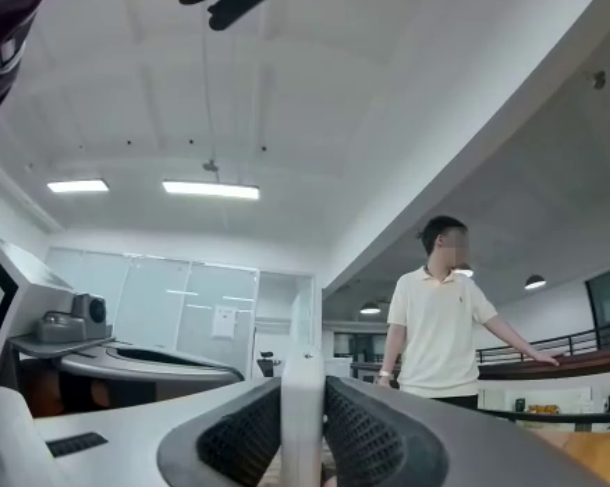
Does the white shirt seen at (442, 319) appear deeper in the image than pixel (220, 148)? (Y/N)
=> N
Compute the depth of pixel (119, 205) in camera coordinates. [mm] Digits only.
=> 3488
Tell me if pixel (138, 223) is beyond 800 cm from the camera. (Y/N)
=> N
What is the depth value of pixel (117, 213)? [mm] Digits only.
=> 3422
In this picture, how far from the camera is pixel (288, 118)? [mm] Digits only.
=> 2690
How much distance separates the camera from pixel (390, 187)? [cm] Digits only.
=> 196.7
